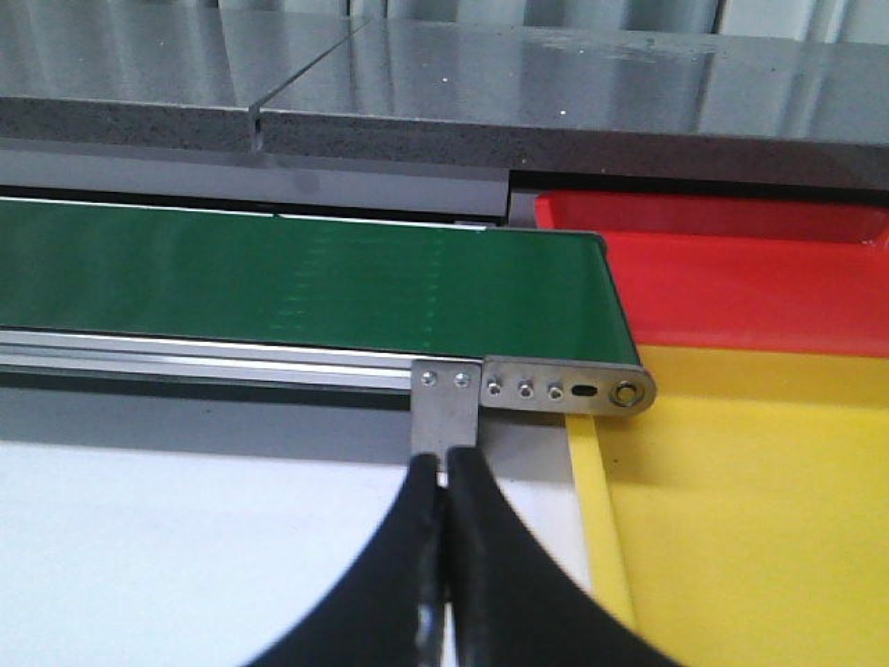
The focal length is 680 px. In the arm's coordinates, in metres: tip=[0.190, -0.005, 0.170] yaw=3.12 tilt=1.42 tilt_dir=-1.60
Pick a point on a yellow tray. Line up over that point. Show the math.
Yellow tray: at (736, 500)
Going straight down, the gripper lands: below the picture
Gap right in the picture ≈ 0.144 m
Gap up in the picture ≈ 0.165 m
Picture right, in the arm's axes = (cos(yaw), sin(yaw)) = (cos(3.12), sin(3.12)) = (-1.000, 0.022)
Picture up, in the arm's axes = (-sin(yaw), cos(yaw)) = (-0.022, -1.000)
Move = gap right × picture right + gap up × picture up = 0.144 × (-1.000, 0.022) + 0.165 × (-0.022, -1.000) = (-0.148, -0.162) m
New position = tip + move = (0.190, -0.005) + (-0.148, -0.162) = (0.042, -0.167) m
Length of the move = √((-0.148)² + (-0.162)²) = 0.219 m
Lined up to begin with (within 0.02 m)? 0.219 ≥ 0.02, so no
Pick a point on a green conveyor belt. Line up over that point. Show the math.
Green conveyor belt: at (97, 270)
Going straight down, the gripper lands: below the picture
Gap right in the picture ≈ -0.193 m
Gap up in the picture ≈ 0.262 m
Picture right, in the arm's axes = (cos(yaw), sin(yaw)) = (cos(3.12), sin(3.12)) = (-1.000, 0.022)
Picture up, in the arm's axes = (-sin(yaw), cos(yaw)) = (-0.022, -1.000)
Move = gap right × picture right + gap up × picture up = -0.193 × (-1.000, 0.022) + 0.262 × (-0.022, -1.000) = (0.187, -0.266) m
New position = tip + move = (0.190, -0.005) + (0.187, -0.266) = (0.377, -0.271) m
Length of the move = √(0.187² + (-0.266)²) = 0.325 m
Lined up to begin with (within 0.02 m)? 0.325 ≥ 0.02, so no
